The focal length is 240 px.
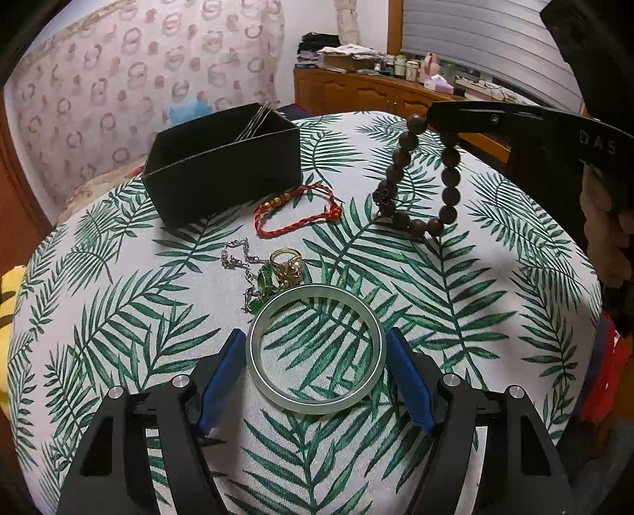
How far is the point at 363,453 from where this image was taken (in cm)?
8.8

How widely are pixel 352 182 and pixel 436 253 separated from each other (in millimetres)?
103

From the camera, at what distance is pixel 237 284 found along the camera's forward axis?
147 millimetres

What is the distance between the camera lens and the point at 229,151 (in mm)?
155

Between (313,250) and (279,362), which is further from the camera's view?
(313,250)

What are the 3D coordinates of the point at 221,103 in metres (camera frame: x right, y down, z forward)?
(-0.782, -1.357, 1.544)

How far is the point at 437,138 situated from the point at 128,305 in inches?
17.15

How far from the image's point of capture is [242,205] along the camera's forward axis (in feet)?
0.641

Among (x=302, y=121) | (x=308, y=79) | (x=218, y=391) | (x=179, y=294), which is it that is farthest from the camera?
(x=308, y=79)

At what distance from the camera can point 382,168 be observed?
0.235 meters

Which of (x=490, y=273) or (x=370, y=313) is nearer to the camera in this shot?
(x=370, y=313)

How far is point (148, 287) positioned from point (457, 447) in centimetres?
19.0

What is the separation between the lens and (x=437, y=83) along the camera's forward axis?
3.021 feet

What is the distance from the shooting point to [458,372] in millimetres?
110

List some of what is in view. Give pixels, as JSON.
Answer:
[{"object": "red cord bracelet", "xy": [297, 214]}, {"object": "pale green jade bangle", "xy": [315, 348]}, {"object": "silver chain", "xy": [237, 257]}]

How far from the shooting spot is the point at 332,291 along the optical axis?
0.452ft

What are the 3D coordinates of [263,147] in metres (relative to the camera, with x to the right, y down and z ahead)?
(-0.040, -0.093, 0.166)

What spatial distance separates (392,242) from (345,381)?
10.3 centimetres
